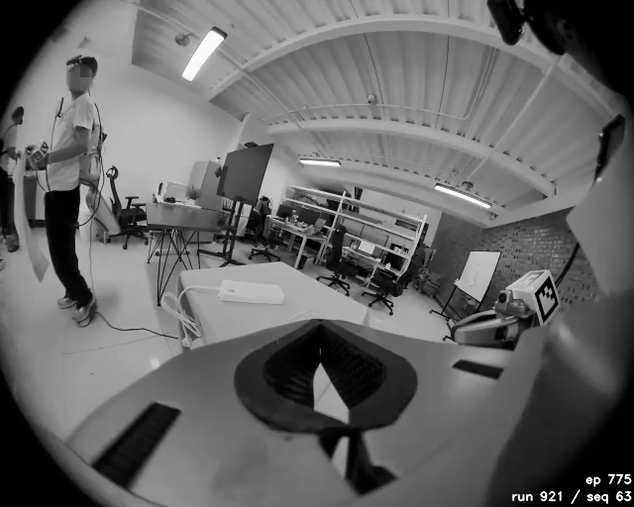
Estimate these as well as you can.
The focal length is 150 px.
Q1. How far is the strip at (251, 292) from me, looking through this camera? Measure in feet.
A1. 1.5 feet

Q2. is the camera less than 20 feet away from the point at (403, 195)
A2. yes

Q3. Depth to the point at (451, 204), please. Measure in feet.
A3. 9.2 feet

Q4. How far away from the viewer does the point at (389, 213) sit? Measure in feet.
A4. 10.9 feet

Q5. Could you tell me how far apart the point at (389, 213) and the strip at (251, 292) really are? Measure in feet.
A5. 11.8 feet

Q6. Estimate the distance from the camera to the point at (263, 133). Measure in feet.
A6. 9.4 feet

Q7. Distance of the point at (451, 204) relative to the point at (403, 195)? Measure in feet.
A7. 4.0 feet

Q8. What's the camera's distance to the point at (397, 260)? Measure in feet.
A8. 12.4 feet

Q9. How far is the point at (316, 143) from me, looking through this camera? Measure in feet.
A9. 10.1 feet

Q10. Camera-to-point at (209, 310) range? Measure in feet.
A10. 1.2 feet

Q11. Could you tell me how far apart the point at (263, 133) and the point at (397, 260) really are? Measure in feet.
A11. 15.4 feet

